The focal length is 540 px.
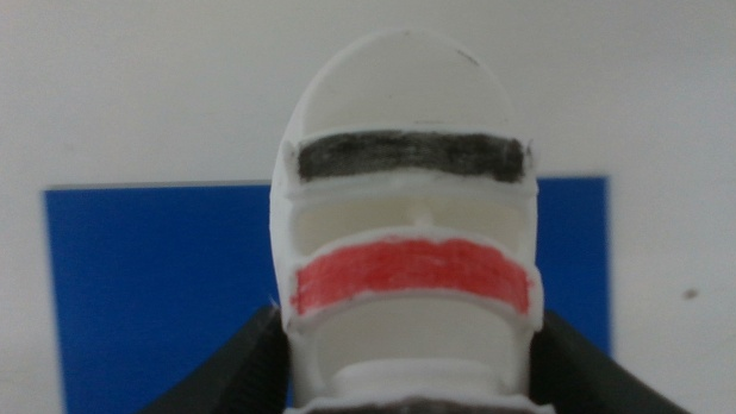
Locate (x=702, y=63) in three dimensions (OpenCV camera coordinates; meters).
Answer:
(0.115, -0.049, 0.186)

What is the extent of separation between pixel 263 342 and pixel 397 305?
2.9cm

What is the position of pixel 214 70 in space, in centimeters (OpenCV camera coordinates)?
(-5.4, -4.8, 19.0)

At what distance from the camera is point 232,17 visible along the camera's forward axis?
0.190 metres

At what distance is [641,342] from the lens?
0.617ft

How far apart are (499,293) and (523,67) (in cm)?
12.1

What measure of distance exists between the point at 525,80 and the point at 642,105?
0.134 feet

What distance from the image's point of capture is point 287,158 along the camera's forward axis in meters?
0.095

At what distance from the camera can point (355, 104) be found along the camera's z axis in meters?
0.094

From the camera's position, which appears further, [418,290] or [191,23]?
[191,23]

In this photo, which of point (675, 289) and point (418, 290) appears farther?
point (675, 289)

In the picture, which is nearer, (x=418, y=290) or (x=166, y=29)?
(x=418, y=290)

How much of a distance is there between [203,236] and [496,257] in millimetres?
127

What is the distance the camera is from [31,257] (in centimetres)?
19.2

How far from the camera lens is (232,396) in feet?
0.266

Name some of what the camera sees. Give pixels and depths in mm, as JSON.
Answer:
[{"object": "shoe", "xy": [406, 230], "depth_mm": 87}, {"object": "mat", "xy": [158, 289], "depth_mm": 191}]

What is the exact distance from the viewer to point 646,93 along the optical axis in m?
0.187

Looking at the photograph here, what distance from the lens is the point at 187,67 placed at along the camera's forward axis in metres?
0.190
